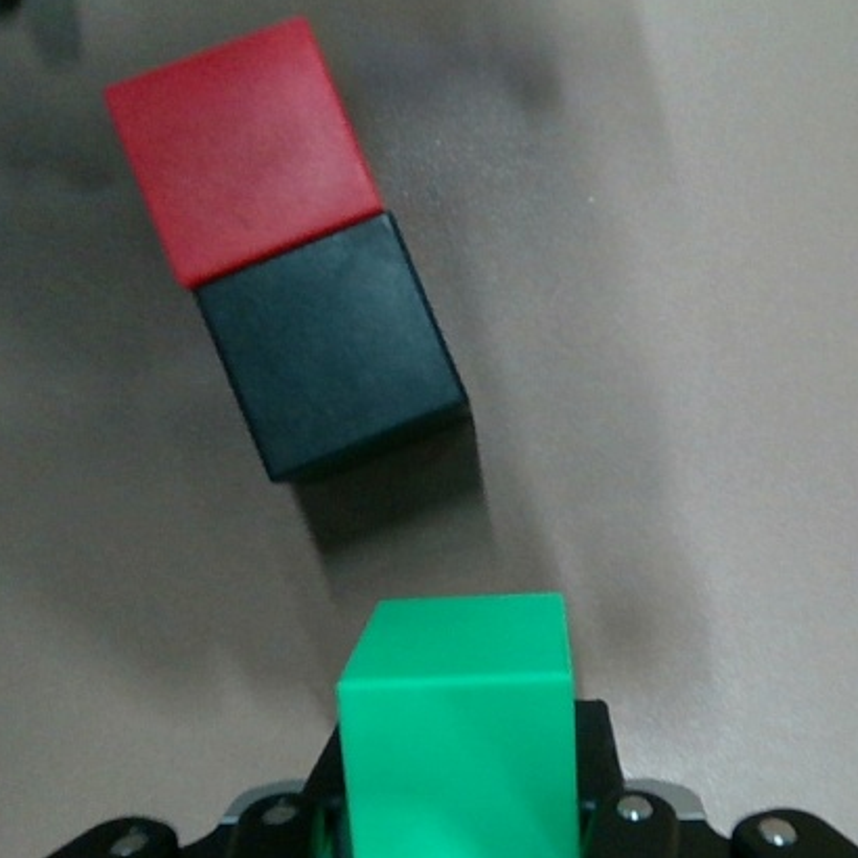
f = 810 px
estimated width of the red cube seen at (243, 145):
3.2 cm.
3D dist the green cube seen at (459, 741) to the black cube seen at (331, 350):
5.9 cm.
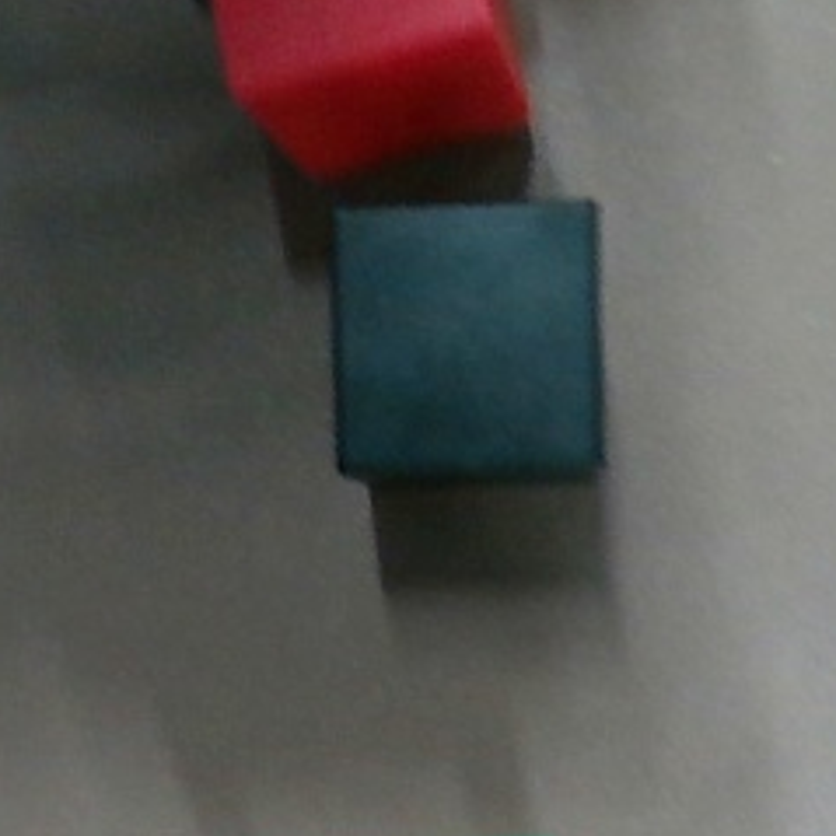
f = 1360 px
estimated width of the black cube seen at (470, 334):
3.1 cm.
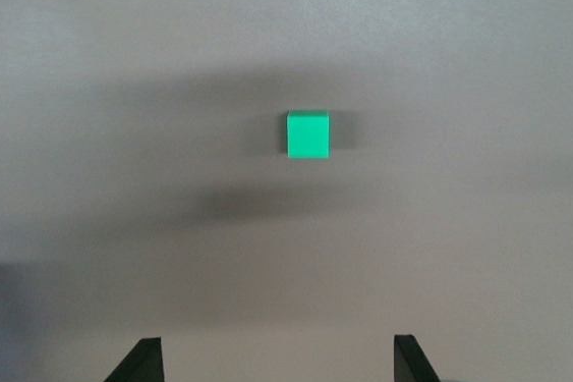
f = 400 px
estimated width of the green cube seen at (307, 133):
3.7 cm.
